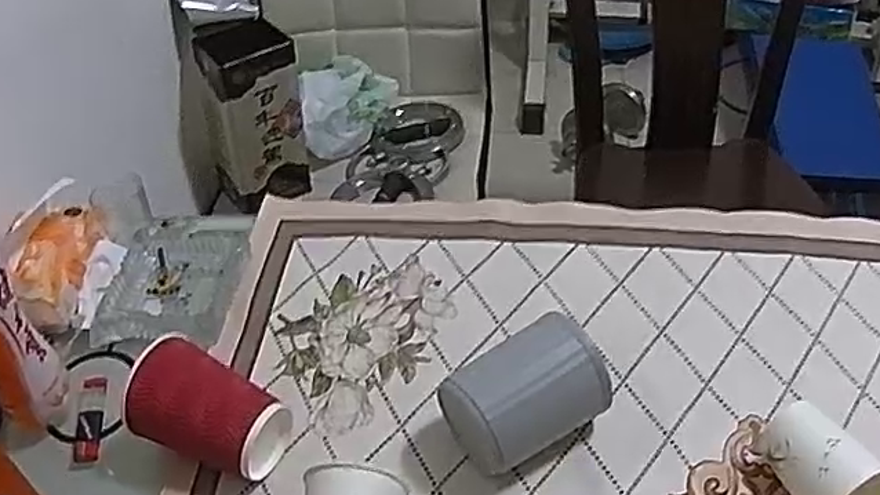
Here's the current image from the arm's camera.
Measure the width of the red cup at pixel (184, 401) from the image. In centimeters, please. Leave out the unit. 7
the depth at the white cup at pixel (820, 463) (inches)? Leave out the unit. 21
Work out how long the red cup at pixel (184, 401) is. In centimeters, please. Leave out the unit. 13
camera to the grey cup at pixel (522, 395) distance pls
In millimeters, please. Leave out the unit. 571
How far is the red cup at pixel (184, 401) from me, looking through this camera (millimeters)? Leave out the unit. 587
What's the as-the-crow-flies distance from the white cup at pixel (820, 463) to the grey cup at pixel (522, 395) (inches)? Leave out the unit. 8
